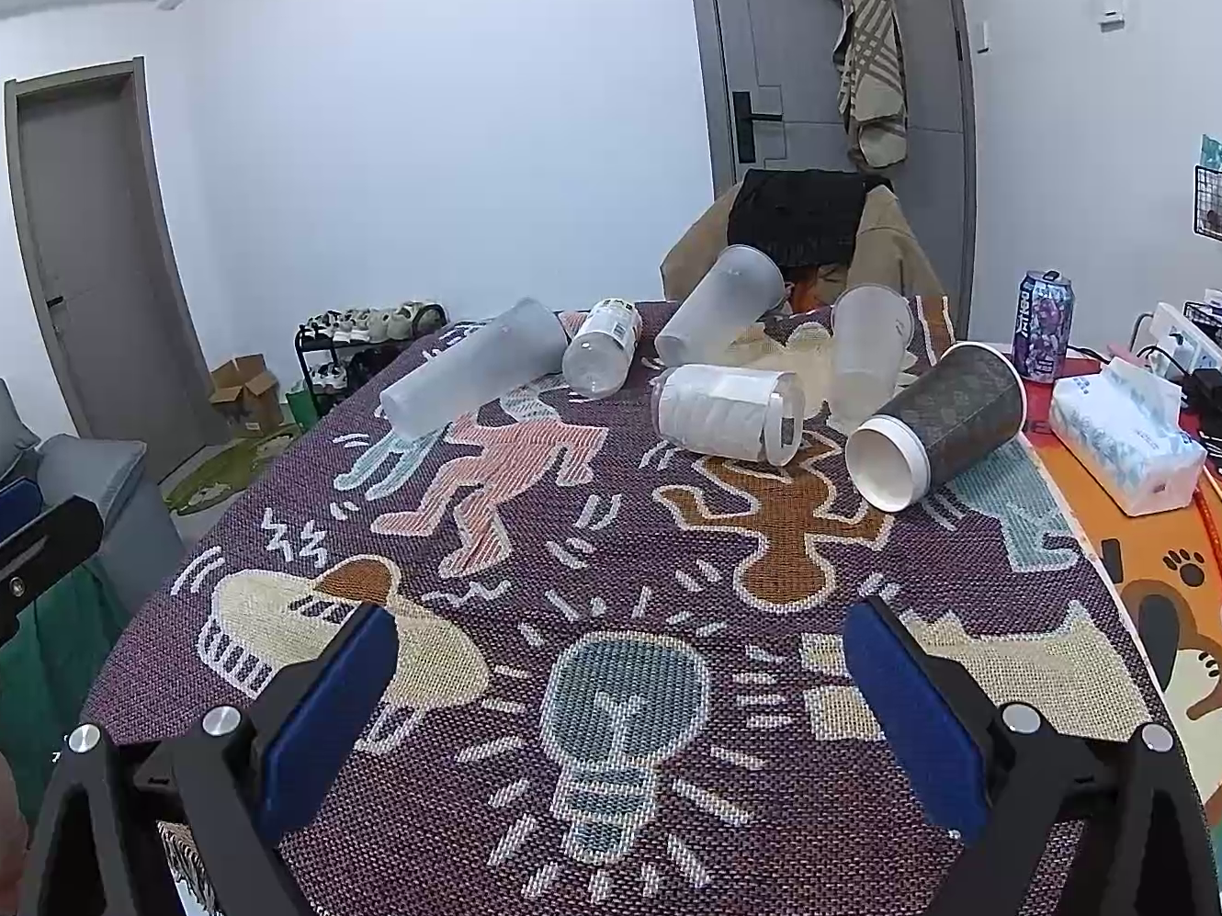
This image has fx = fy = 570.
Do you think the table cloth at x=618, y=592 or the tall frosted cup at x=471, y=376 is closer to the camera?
table cloth
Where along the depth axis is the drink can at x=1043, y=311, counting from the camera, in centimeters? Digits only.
43.9
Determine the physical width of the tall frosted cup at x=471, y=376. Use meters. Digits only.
0.069
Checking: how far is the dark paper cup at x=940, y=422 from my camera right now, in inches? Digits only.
12.5
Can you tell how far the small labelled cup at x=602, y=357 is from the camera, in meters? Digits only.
0.526
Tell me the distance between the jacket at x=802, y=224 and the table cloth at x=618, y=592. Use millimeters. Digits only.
913
